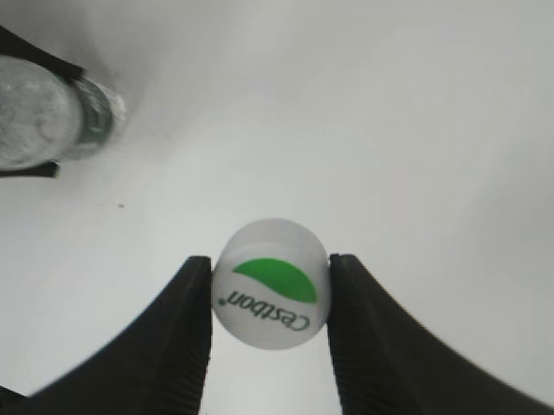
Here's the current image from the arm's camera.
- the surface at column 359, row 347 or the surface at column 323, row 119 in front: The surface at column 359, row 347
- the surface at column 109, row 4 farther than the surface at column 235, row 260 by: 8.2 inches
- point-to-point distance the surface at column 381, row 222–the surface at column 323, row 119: 3.6 inches
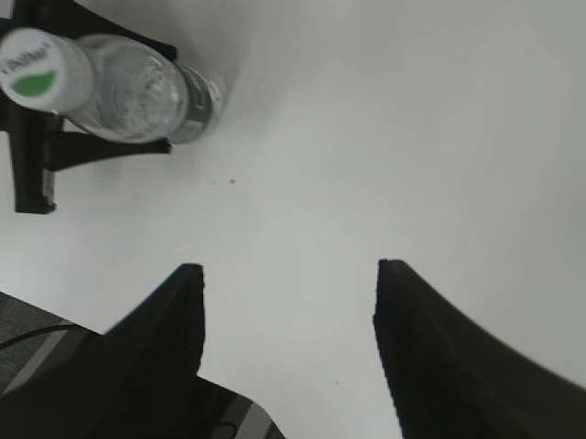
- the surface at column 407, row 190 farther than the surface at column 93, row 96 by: 5.4 inches
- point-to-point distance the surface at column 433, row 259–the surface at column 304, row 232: 4.1 inches
